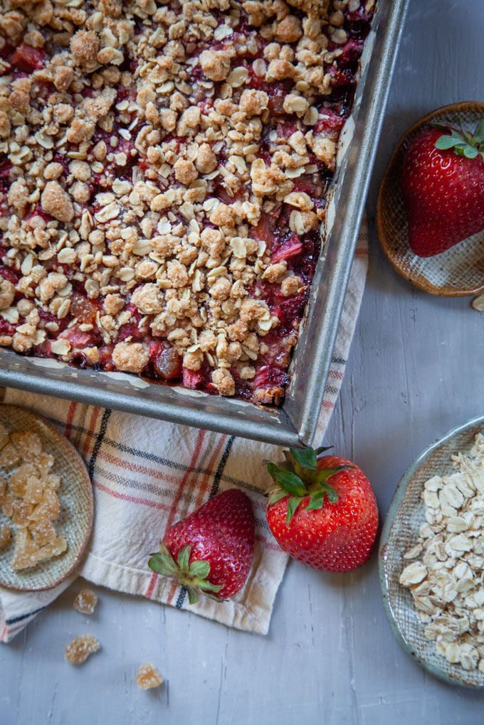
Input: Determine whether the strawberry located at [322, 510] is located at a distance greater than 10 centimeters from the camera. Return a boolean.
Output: True
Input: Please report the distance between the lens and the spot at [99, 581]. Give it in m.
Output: 0.332 meters.
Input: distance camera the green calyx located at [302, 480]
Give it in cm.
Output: 31.6 centimeters.
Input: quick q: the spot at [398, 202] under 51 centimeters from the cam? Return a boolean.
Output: True
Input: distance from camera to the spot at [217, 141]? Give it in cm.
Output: 30.1 centimeters.
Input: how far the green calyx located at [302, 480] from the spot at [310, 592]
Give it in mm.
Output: 50 millimeters.
